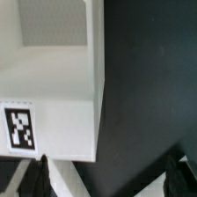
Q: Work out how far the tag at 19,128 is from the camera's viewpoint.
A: 107 millimetres
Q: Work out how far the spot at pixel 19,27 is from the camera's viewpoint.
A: 185 millimetres
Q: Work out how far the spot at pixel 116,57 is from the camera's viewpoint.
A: 185 millimetres
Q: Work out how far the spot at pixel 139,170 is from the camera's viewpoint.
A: 221 millimetres
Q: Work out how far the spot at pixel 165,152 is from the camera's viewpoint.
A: 209 millimetres
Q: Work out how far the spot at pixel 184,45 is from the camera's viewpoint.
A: 172 millimetres
